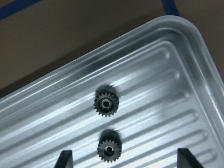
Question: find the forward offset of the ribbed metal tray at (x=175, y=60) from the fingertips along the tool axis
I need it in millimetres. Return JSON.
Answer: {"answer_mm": 29}

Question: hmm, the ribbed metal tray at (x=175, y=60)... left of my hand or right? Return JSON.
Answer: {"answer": "right"}

